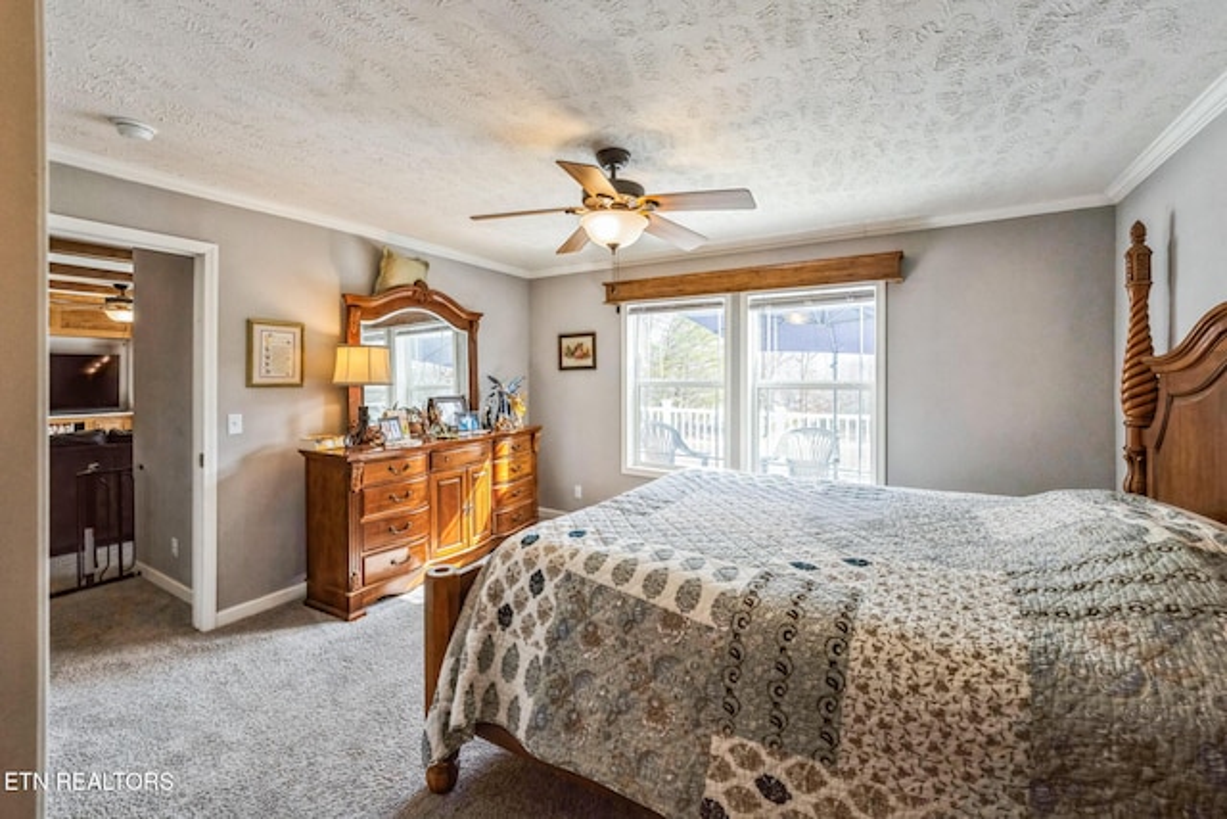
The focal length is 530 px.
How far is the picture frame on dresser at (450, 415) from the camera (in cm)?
423.0
